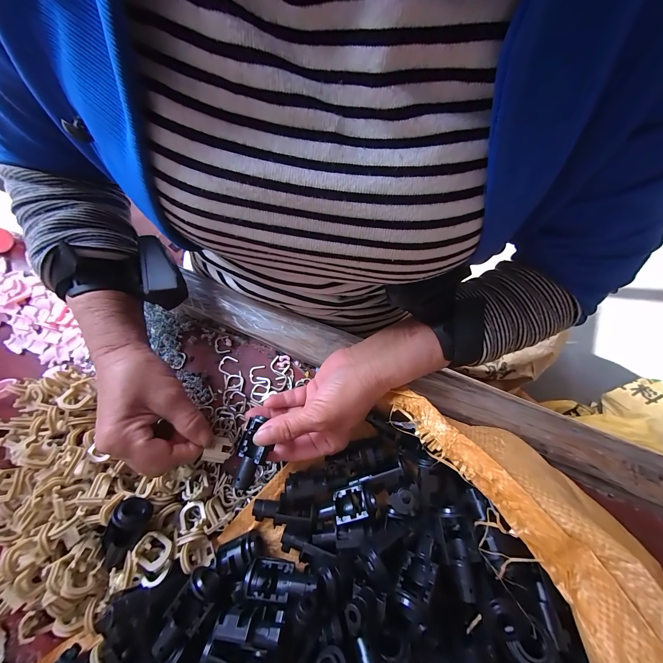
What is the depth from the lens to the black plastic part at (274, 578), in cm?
21.2
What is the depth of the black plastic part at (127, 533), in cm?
22.5
